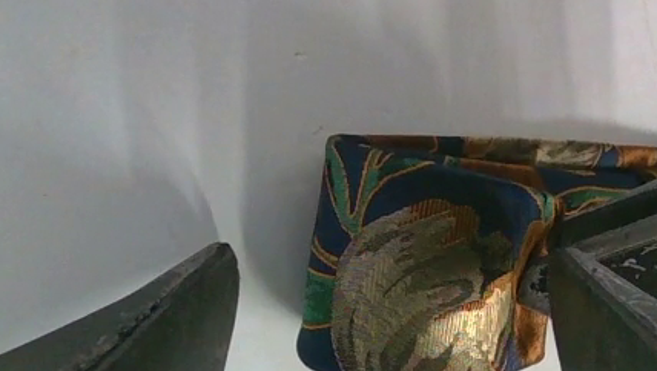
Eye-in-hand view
### Measure the straight-line distance from pixel <444, 204> to pixel <590, 147>.
A. 0.054 m B. 0.026 m C. 0.114 m D. 0.012 m
C. 0.114 m

### At what distance from the camera does pixel <453, 279> appear?
A. 0.141 m B. 0.263 m
A. 0.141 m

### Pixel <542, 276> and pixel <56, 71>: distance?
A. 0.114 m B. 0.048 m C. 0.177 m D. 0.074 m
A. 0.114 m

### What's the distance from my viewpoint to pixel <333, 62>?
A. 0.178 m B. 0.390 m
A. 0.178 m

### How far into the scene is pixel <442, 172>, counting from the camera?
A. 1.050 m B. 0.541 m C. 0.278 m D. 0.143 m
D. 0.143 m

### Is pixel <56, 71> further away from the camera than pixel <590, 147>?
A. No B. Yes
A. No

### Find the depth of pixel <444, 204>.
A. 0.262 m B. 0.141 m
B. 0.141 m

